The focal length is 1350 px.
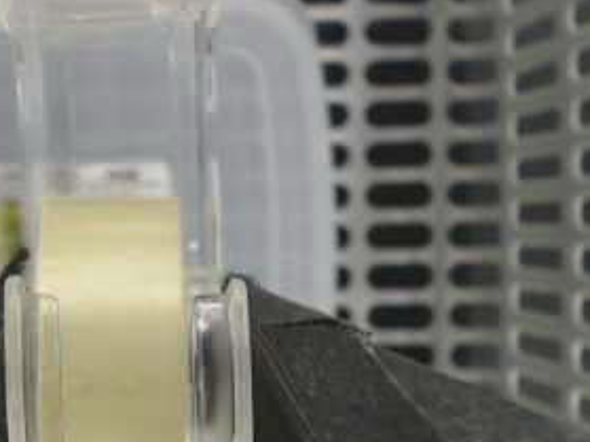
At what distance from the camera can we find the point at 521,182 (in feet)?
1.526

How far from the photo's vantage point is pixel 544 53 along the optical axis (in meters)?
0.445

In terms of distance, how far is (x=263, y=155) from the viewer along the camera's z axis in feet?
1.299

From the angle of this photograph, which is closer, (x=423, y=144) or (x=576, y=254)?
(x=576, y=254)

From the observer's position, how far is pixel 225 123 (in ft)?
1.297

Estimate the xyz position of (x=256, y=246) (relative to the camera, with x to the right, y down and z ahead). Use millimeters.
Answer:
(-11, 7, 395)

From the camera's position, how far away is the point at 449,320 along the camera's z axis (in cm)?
49.4

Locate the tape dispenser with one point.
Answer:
[117,371]

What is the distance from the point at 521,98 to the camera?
0.461 meters

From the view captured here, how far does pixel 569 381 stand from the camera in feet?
1.424

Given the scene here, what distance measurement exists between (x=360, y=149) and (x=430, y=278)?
0.053 metres

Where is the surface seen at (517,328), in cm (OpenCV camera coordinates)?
(7.5, 3.7, 46.8)

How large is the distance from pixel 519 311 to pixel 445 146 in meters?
0.064

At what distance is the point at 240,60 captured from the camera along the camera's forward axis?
15.54 inches

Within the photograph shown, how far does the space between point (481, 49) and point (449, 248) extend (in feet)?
0.231

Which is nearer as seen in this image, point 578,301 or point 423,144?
point 578,301

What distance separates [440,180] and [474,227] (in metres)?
0.021
